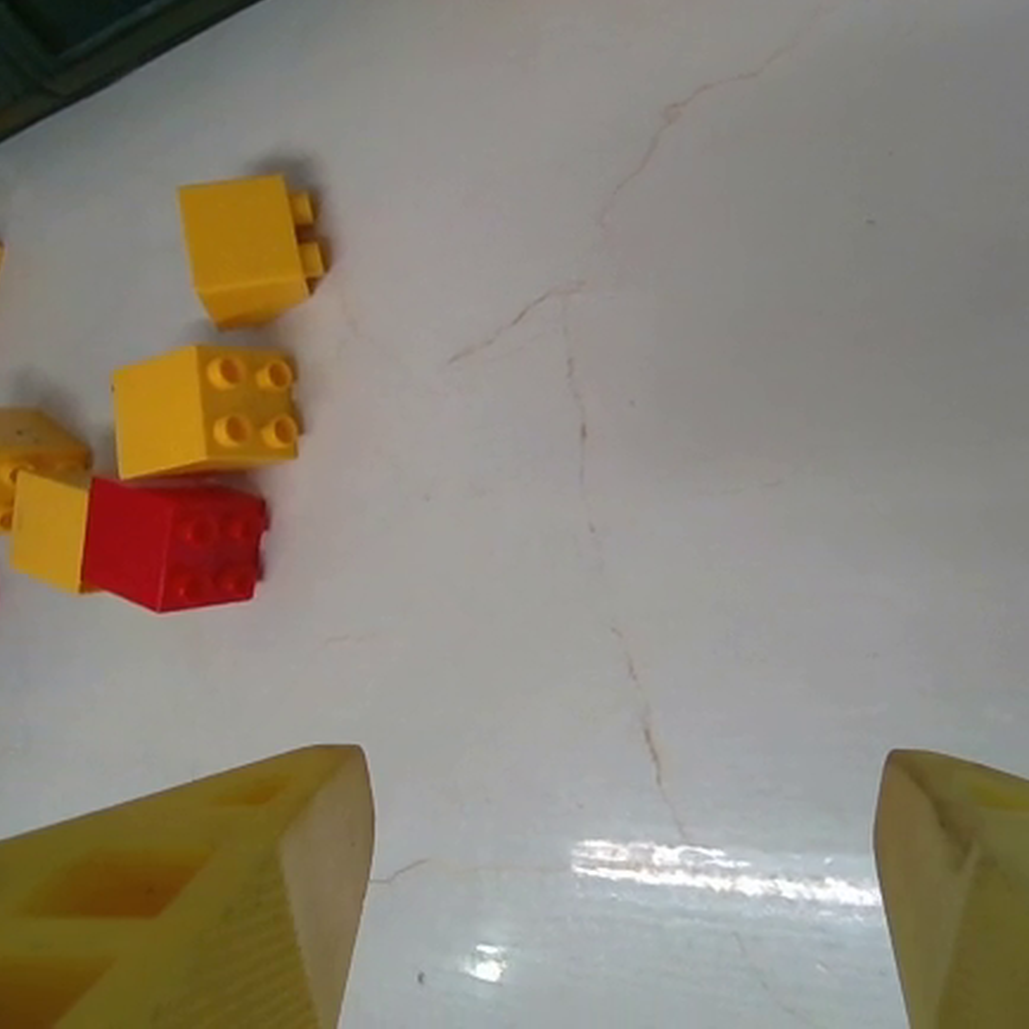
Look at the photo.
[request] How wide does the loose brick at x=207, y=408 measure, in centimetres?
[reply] 3.4
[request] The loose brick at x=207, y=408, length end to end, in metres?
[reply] 0.049
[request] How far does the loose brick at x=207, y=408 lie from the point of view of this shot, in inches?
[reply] 9.7
